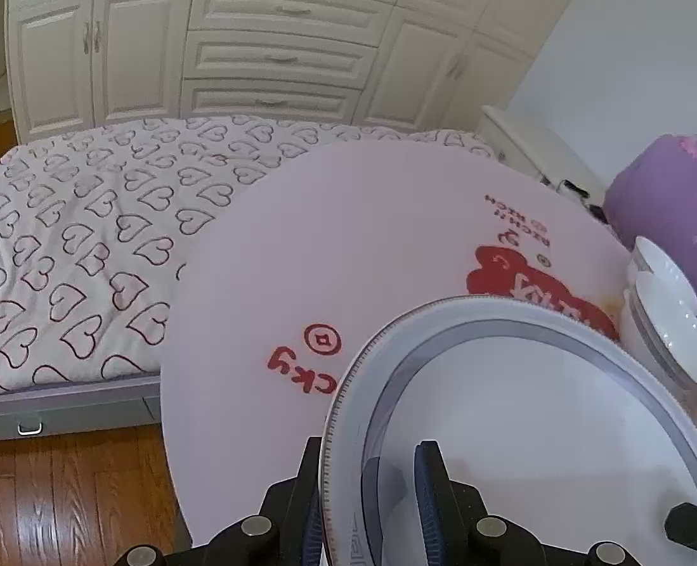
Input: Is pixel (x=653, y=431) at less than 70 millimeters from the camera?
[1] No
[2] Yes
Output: 1
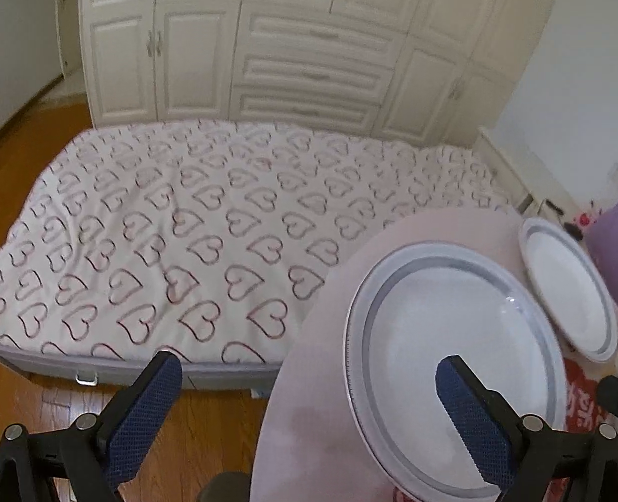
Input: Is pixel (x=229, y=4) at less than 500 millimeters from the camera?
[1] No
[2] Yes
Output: 1
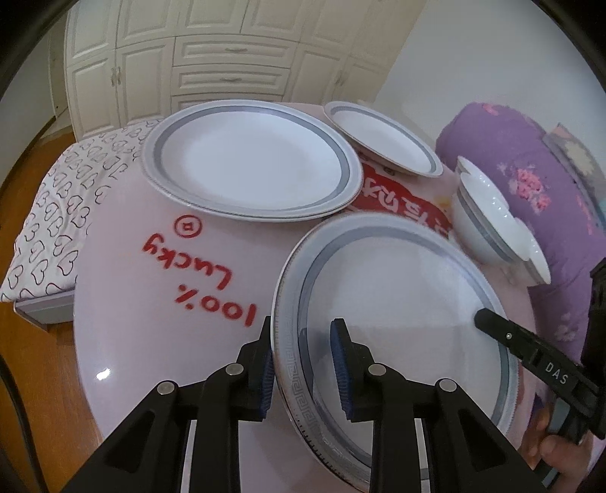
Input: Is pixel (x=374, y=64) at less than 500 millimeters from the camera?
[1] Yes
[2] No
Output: 2
